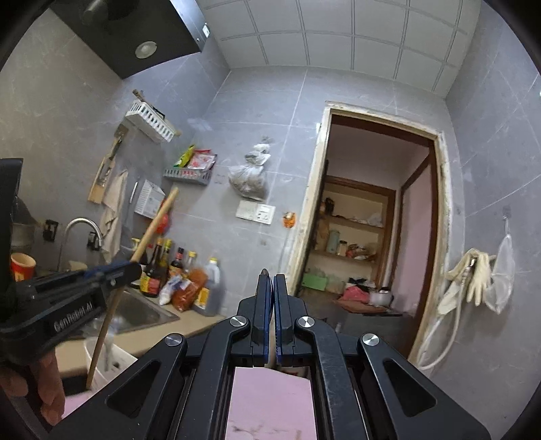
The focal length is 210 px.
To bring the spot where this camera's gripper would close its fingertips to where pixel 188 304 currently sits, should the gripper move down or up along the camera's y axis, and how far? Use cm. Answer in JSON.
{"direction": "down", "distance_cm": 29.4}

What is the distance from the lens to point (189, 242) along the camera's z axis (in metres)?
1.00

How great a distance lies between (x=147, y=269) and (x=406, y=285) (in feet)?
5.73

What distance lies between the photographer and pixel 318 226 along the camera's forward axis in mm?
2211

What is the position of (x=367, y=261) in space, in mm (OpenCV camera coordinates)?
(1054, 375, 2019)

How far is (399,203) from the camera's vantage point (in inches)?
75.17

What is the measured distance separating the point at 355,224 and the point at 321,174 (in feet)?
4.47

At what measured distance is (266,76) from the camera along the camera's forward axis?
1.16 m

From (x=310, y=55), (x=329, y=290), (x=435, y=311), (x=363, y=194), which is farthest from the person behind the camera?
(x=363, y=194)

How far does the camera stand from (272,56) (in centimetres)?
108.9

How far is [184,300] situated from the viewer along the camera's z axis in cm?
77.7

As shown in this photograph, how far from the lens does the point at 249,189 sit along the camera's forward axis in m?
0.91

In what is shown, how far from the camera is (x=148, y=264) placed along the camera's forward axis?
798mm

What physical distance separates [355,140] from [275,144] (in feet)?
4.02

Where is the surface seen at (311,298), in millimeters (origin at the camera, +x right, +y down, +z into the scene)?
(460, 767, 2072)

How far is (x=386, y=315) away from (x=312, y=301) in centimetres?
107.9

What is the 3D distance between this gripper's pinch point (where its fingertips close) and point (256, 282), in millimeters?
791

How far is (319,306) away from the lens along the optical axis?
6.678 feet

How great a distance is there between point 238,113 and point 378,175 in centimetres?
172.0

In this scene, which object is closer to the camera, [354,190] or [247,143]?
[247,143]

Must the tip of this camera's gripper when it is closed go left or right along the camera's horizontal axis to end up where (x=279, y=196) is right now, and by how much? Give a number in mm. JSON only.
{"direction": "right", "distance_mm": 48}

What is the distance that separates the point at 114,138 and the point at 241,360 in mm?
968

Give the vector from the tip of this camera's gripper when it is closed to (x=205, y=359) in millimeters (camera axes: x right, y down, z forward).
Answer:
(-22, 8, -72)

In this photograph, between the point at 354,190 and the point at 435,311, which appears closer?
the point at 435,311

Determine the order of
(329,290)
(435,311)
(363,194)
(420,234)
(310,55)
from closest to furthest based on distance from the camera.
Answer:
1. (435,311)
2. (310,55)
3. (420,234)
4. (329,290)
5. (363,194)

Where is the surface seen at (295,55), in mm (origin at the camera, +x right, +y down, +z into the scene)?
(178, -1136, 1037)
